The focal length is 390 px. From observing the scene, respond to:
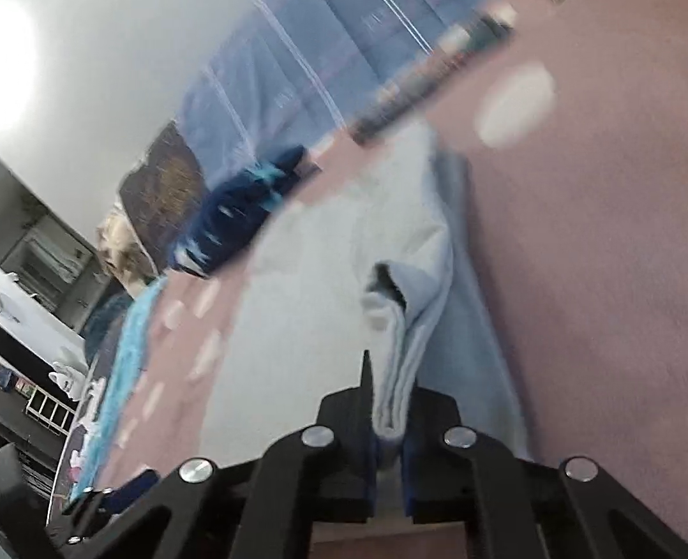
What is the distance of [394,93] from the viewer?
1.333ft

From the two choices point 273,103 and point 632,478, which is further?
point 273,103

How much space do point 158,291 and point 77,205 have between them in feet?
4.19

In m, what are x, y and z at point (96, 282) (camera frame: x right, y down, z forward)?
(-2.519, 0.058, 3.411)

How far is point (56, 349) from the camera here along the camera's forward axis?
2722mm

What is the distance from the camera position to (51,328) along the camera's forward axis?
2.57m

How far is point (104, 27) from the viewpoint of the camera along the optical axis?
44.92 inches

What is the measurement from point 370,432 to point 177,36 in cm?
155.6

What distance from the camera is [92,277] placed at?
3.45m

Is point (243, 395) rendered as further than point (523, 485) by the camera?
Yes

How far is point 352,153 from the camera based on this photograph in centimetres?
44.7

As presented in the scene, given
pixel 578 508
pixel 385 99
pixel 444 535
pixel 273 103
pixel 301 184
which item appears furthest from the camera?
pixel 273 103

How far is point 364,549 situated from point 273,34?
124.7 cm

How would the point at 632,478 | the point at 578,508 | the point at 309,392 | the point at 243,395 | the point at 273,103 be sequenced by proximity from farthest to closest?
1. the point at 273,103
2. the point at 243,395
3. the point at 309,392
4. the point at 632,478
5. the point at 578,508

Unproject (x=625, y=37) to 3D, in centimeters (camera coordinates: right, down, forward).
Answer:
(16.0, -14.1, 15.2)

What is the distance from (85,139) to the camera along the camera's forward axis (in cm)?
147.4

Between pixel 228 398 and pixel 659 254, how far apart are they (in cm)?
26.8

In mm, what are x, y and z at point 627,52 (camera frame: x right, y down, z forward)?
(153, -125, 147)

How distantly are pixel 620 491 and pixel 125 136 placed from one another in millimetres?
1836

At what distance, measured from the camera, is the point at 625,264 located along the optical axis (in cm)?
11.2

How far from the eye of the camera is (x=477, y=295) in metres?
0.16

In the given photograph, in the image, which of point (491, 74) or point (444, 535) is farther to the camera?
point (491, 74)

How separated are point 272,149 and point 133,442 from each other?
88.7 cm
